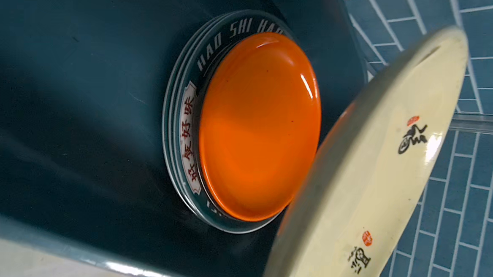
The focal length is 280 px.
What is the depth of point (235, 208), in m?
0.239
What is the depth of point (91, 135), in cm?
18.2
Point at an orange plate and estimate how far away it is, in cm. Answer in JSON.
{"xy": [259, 119], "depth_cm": 24.8}
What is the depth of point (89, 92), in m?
0.177
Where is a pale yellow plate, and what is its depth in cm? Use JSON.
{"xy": [377, 196], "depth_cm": 17.0}
